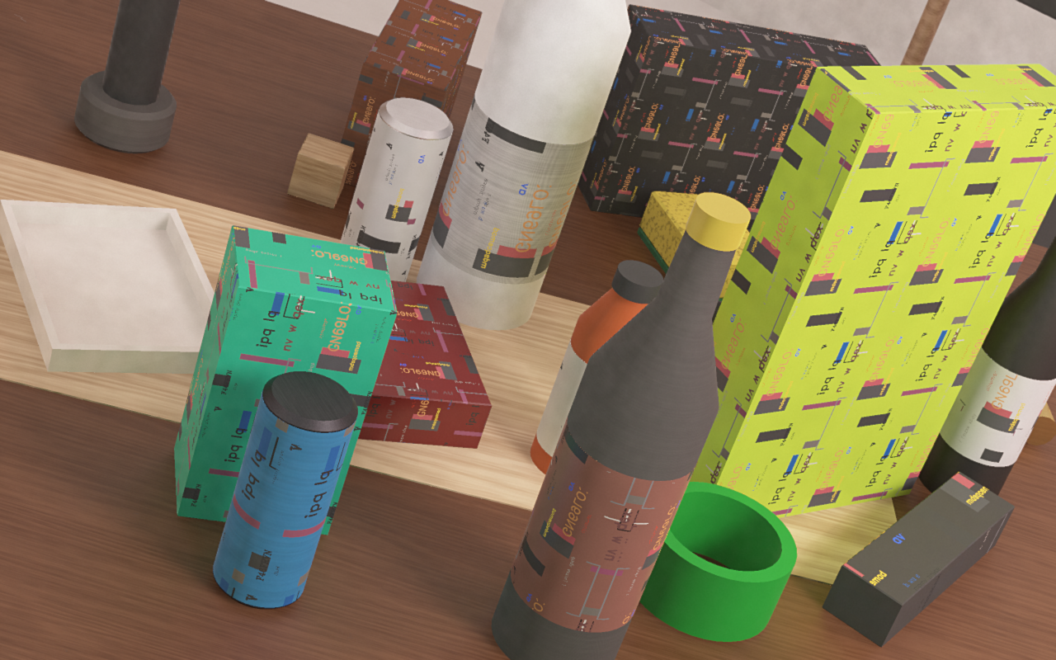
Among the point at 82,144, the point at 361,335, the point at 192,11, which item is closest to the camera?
the point at 361,335

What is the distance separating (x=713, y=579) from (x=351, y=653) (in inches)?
8.95

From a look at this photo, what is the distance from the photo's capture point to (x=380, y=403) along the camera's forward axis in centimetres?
135.5

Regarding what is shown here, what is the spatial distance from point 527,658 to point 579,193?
0.608 meters

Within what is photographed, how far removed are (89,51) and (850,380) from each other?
694 mm

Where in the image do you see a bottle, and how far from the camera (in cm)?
(623, 459), 114.7 cm

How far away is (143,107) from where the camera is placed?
1580mm

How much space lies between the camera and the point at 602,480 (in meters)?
1.157

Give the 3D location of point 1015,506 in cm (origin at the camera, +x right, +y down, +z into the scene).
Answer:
(35.1, 12.7, 154.1)

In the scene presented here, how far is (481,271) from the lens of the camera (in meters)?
1.501

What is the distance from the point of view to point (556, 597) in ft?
3.935

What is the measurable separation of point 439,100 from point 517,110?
175mm

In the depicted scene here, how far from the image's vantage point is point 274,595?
1.196 m

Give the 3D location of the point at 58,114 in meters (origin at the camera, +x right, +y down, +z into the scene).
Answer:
(-0.353, -0.162, 1.607)

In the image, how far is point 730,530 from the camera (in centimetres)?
136.0

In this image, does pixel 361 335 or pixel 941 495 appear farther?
pixel 941 495

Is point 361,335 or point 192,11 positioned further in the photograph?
point 192,11

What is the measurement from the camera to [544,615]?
1208 mm
